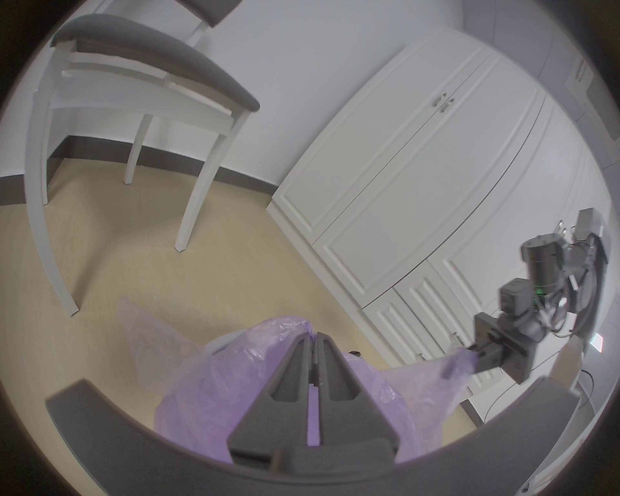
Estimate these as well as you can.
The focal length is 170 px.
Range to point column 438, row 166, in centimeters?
54.0 cm

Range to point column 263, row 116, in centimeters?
71.6 cm

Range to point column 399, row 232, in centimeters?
64.8 cm

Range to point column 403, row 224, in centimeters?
63.8 cm

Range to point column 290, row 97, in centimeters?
70.2 cm

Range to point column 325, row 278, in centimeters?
84.3 cm

